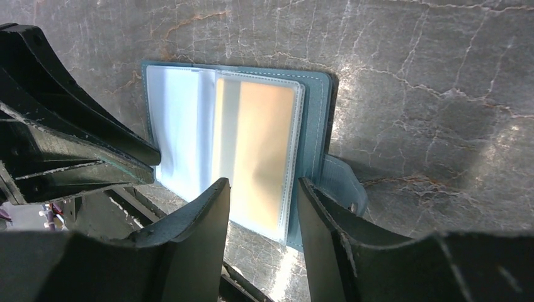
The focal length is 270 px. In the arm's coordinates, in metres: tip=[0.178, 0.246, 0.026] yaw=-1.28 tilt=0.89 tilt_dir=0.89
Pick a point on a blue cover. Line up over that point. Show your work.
Blue cover: pixel (319, 167)
Going straight down, the gripper lands at: (276, 177)
Gap right in the picture ≈ 0.026 m
Gap up in the picture ≈ 0.010 m
Picture right, in the arm's axes = (cos(yaw), sin(yaw)) = (cos(-1.28), sin(-1.28)) = (0.287, -0.958)
Picture up, in the arm's axes = (-sin(yaw), cos(yaw)) = (0.958, 0.287)
Move = gap right × picture right + gap up × picture up = 0.026 × (0.287, -0.958) + 0.010 × (0.958, 0.287) = (0.017, -0.022) m
New position = tip + move = (0.178, 0.246) + (0.017, -0.022) = (0.195, 0.224) m
Distance to move = √(0.017² + (-0.022)²) = 0.028 m
Lined up to begin with (within 0.02 m)? 0.028 ≥ 0.02, so no
